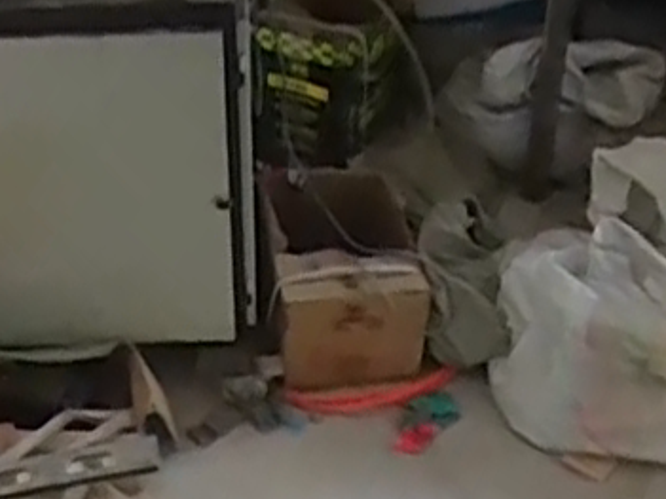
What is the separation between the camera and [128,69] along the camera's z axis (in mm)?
1590

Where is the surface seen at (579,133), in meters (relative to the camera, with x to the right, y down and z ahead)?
(0.496, -0.234, 2.393)

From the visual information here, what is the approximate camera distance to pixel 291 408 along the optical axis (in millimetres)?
1990

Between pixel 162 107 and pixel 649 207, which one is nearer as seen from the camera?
pixel 162 107

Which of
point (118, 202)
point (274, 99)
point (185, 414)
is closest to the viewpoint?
point (118, 202)

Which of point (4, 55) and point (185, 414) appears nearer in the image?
point (4, 55)

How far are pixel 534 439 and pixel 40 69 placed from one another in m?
0.998

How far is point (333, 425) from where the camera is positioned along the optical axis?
198.7 cm

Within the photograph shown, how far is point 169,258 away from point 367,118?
2.185 feet

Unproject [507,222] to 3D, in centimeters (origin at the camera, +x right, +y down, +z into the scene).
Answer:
(40.0, -6.1, 272.1)

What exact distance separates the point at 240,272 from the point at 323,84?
53.4 centimetres

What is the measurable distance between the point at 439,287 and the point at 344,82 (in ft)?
1.634

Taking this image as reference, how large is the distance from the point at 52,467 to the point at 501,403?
0.874 metres

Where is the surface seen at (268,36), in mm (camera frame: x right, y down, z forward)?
(-125, -414, 2260)

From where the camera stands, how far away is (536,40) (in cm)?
236.9

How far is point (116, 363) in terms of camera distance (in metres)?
1.915

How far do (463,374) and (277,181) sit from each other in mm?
500

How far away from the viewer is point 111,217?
178.1cm

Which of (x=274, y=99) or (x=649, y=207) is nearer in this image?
(x=649, y=207)

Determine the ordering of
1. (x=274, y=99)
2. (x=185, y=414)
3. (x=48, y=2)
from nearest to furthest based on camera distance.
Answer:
1. (x=48, y=2)
2. (x=185, y=414)
3. (x=274, y=99)

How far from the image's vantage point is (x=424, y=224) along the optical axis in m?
2.057

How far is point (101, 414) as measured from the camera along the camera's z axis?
1.911 m

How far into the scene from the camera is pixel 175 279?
1887 millimetres
